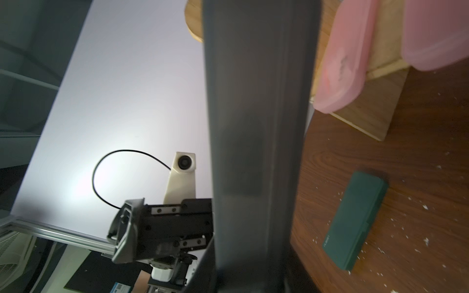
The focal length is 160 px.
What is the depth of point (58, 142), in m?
0.602
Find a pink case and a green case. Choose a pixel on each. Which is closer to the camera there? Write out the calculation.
Pink case: at (346, 86), depth: about 20.7 cm
Green case: at (365, 191), depth: about 35.1 cm
Comparison: 20.7 < 35.1
Closer: pink case
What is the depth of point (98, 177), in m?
0.634
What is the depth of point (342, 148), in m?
0.488
